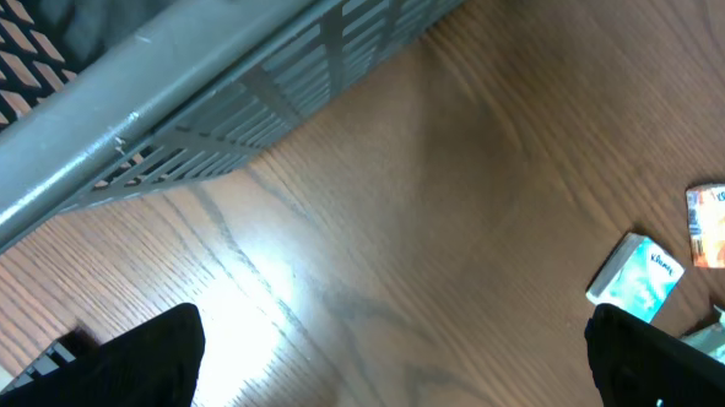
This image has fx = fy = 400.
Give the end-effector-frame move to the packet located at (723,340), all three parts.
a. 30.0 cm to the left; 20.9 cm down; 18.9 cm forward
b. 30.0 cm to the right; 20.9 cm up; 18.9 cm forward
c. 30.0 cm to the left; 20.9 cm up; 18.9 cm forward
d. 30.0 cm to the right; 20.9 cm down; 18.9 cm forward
d
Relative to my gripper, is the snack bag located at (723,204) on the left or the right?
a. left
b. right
b
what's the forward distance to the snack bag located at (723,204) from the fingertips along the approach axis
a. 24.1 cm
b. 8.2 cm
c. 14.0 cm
a
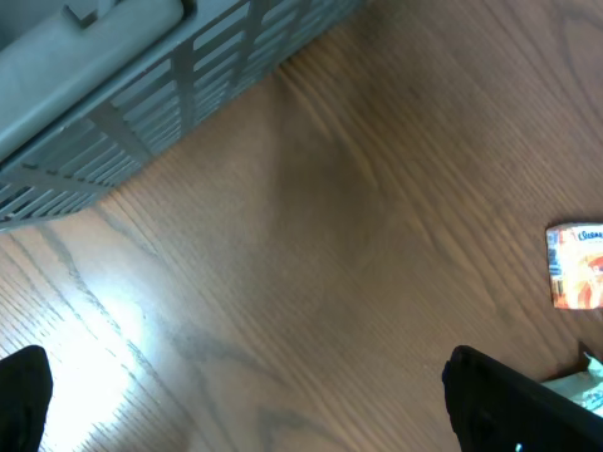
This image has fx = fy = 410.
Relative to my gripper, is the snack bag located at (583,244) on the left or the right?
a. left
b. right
b
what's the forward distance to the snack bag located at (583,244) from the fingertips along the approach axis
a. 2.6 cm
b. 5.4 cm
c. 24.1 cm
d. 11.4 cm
c
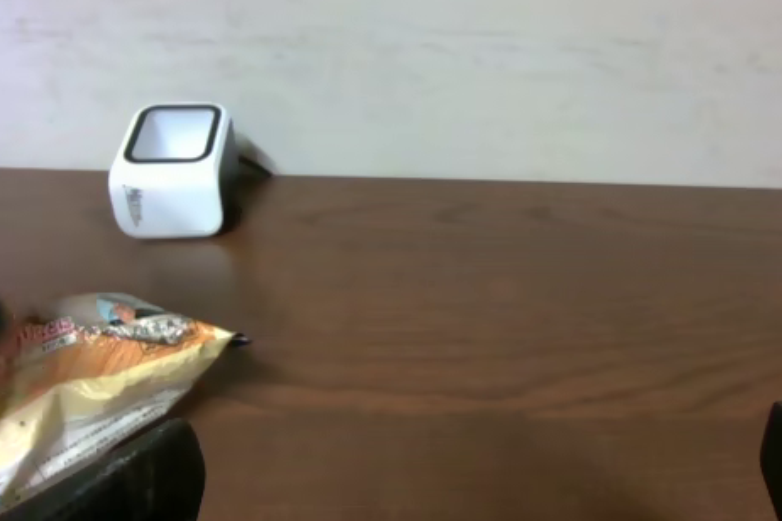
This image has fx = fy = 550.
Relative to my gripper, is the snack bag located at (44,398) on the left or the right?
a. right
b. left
b
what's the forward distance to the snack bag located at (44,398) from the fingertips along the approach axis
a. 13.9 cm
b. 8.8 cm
a
